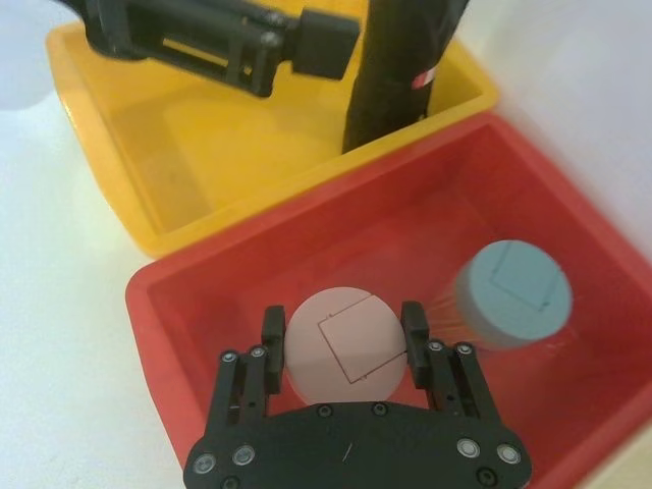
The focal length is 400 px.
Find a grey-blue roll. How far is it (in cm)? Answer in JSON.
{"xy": [511, 290], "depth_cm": 18.5}
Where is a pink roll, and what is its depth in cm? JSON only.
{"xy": [341, 347], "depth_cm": 16.5}
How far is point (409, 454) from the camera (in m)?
0.10
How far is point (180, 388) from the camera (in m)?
0.17
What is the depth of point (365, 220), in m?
0.27
